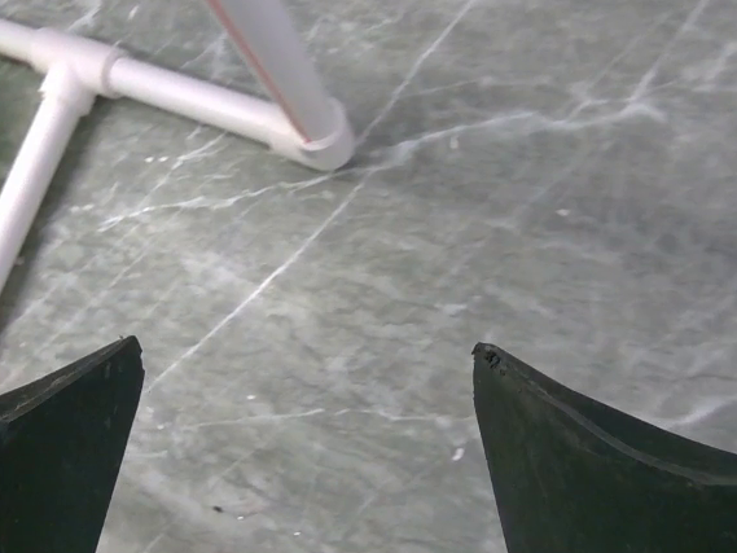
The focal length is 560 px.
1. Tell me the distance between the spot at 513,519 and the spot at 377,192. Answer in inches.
around 10.3 inches
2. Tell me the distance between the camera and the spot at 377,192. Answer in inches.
around 14.0 inches
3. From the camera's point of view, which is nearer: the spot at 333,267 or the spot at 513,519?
the spot at 513,519
